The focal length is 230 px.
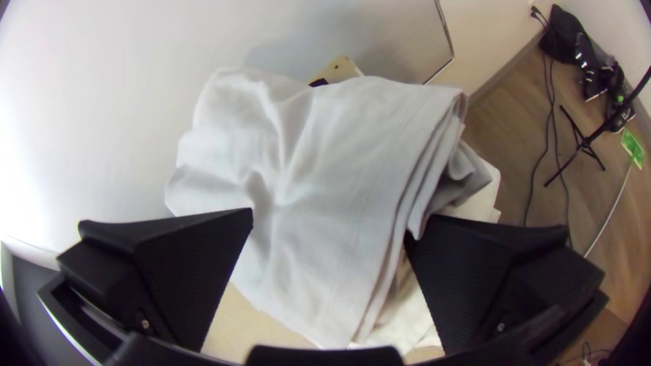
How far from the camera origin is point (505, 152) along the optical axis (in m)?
0.804

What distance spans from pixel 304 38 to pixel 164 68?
0.914 feet

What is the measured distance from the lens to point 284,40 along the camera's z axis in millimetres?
406

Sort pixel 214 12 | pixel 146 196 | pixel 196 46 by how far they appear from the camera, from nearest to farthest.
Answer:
pixel 214 12 → pixel 196 46 → pixel 146 196

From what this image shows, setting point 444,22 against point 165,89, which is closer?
point 165,89

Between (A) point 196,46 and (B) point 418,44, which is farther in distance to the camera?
(B) point 418,44

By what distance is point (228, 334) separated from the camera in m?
0.395

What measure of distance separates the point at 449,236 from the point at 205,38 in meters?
0.437

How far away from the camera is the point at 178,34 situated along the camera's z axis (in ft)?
0.986

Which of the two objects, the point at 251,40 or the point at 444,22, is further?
the point at 444,22

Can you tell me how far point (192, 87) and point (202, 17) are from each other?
0.487ft

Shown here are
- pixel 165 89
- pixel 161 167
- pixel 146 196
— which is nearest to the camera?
pixel 165 89

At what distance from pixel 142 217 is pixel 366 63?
88.0 centimetres

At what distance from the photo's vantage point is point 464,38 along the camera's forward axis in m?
0.503

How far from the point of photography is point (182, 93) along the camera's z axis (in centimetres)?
39.3

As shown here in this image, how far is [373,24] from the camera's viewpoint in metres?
0.438

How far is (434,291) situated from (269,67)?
463 millimetres

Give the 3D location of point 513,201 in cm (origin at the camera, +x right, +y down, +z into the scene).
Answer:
(79.4, 19.6, 73.6)

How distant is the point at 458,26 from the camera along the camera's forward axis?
1.522 ft

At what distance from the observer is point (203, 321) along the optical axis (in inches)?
2.21

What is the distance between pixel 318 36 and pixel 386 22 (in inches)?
6.24

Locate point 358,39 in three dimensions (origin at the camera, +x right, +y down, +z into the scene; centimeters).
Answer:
(7.0, -25.1, 45.8)

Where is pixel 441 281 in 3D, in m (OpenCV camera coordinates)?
(0.041, 0.044, 0.066)
